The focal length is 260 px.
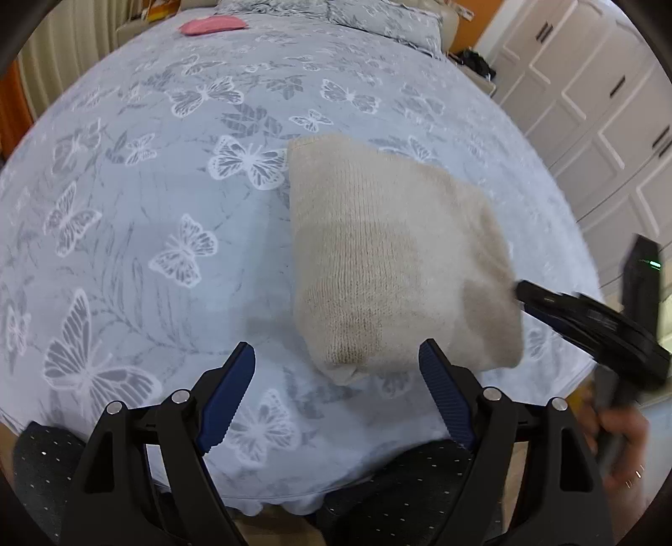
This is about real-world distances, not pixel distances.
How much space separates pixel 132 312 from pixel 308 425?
191 mm

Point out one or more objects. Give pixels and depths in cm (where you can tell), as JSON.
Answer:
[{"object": "pillows", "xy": [378, 18]}, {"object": "bed", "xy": [147, 209], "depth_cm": 22.9}, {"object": "folded beige knit garment", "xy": [390, 261], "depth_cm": 18.8}]

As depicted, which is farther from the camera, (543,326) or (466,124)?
(466,124)

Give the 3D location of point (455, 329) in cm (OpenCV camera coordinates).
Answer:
(9.9, 4.6, 19.4)

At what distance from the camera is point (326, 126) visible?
36.5cm

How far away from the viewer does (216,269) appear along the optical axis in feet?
0.75

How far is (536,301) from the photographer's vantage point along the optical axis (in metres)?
0.17

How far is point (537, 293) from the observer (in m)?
0.17

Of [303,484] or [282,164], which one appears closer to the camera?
[303,484]

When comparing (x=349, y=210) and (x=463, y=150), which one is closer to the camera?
(x=349, y=210)

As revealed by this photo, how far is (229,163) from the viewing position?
28.6 cm

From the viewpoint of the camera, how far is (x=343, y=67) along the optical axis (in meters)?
0.52

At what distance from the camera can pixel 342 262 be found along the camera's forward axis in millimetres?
184

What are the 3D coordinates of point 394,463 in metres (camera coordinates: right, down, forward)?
(0.054, 0.174, 0.186)

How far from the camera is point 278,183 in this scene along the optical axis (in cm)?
29.1

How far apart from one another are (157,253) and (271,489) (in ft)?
0.81

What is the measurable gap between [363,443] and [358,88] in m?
0.63

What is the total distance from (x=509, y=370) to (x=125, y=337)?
1.458 ft
